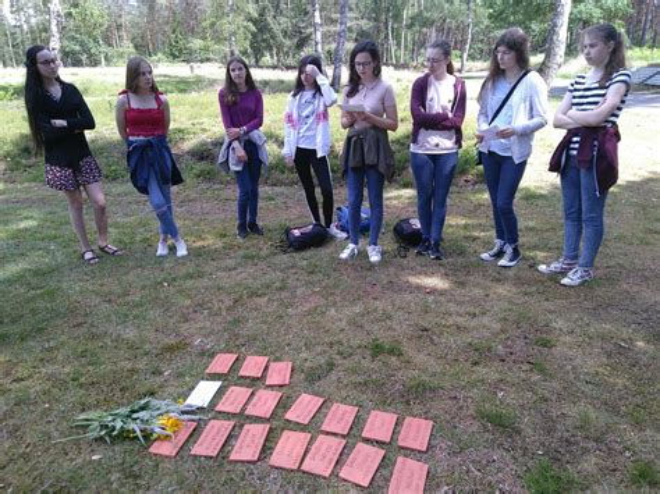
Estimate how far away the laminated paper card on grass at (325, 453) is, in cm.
240.0
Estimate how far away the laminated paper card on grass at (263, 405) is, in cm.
277.4
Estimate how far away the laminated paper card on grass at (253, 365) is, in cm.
310.9
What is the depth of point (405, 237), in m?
4.93
